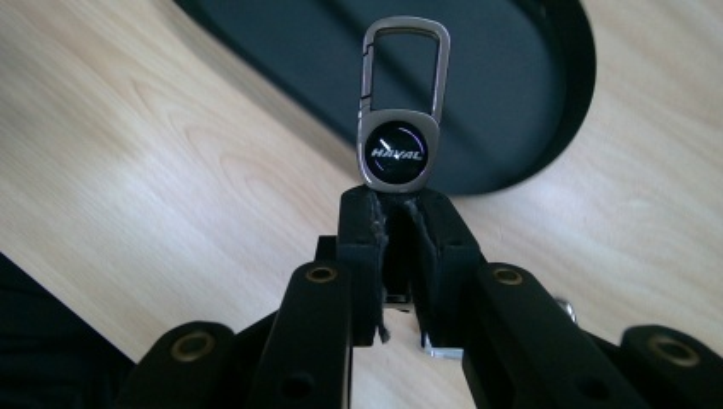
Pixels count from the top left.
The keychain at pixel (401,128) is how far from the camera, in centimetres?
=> around 8.8 cm
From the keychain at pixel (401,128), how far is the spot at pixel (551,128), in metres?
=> around 0.190 m
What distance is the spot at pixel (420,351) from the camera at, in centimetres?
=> around 23.8 cm
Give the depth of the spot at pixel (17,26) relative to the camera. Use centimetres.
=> around 24.0 cm
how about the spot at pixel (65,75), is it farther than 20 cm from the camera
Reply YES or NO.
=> YES
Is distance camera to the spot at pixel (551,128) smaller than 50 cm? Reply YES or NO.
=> YES
